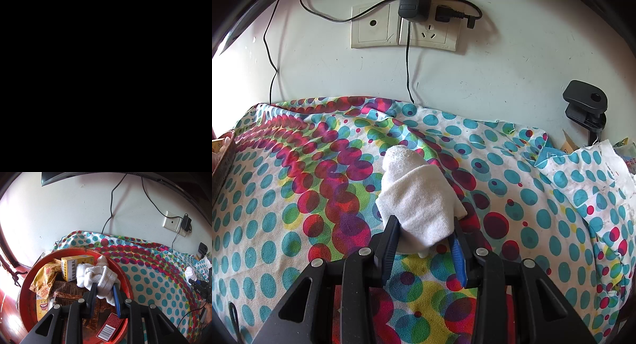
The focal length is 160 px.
Work out how far point (420, 154) is from the camera's viewpoint.
[1] 13.6 in [2] 7.2 in
Answer: 2
Give the 3D distance separating point (420, 154) and the rolled white sock at pixel (413, 196).
[1] 0.8 in [2] 1.7 in [3] 0.4 in [4] 3.4 in
Answer: 4
How far away from the viewer does the dotted cloth at pixel (291, 201) sit?
[1] 5.2 in [2] 2.8 in
Answer: 1
Can you estimate how far the dotted cloth at pixel (291, 201) is from point (559, 132)?
[1] 17.2 in [2] 34.2 in [3] 24.3 in [4] 12.2 in
Answer: 1
For this image, determine the depth of point (559, 132).
[1] 4.8 in [2] 2.5 in [3] 16.7 in [4] 8.9 in
Answer: 4
